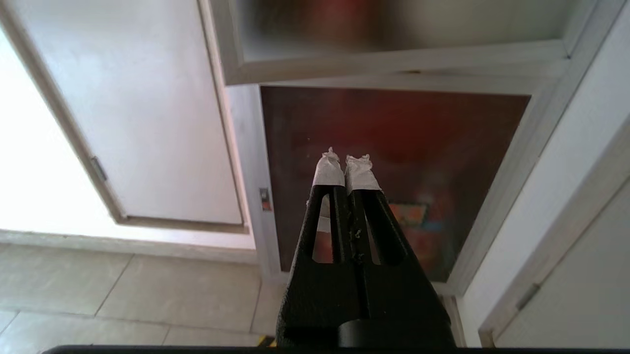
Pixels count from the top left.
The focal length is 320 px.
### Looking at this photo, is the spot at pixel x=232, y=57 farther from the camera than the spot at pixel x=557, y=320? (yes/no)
No.

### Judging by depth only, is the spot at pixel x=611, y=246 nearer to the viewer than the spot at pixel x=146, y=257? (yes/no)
Yes.

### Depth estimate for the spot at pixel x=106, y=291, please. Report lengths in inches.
50

